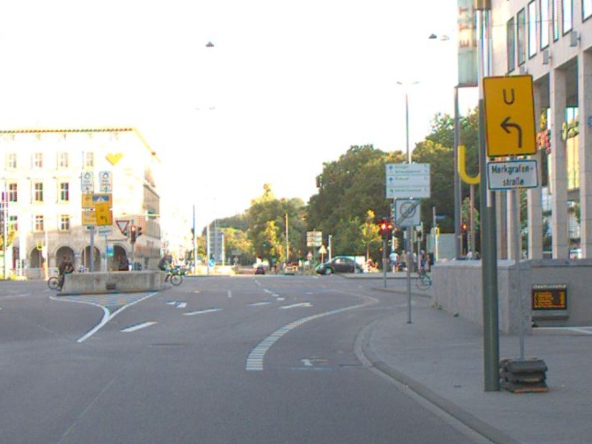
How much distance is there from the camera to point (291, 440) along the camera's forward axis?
12.1 metres

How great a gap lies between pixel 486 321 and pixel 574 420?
713 inches

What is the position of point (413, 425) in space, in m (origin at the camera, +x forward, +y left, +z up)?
(13.35, -1.10, -1.83)

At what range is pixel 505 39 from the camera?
73.0 meters

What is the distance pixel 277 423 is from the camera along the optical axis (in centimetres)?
1353

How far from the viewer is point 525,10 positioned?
6783cm

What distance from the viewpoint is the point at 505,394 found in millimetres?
15945

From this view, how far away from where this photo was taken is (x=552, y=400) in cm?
1504

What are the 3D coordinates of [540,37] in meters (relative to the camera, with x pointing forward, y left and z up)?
(65.05, -11.07, 7.98)

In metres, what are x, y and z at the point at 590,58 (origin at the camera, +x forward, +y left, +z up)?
(57.05, -11.69, 6.17)

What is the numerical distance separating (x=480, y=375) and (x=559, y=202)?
1745 inches

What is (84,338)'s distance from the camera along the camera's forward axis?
28.4 meters

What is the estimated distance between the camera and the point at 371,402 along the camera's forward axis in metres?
15.6

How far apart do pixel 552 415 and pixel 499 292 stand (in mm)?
16056

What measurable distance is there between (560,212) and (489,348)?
3919 centimetres

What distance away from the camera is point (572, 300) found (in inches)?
1542
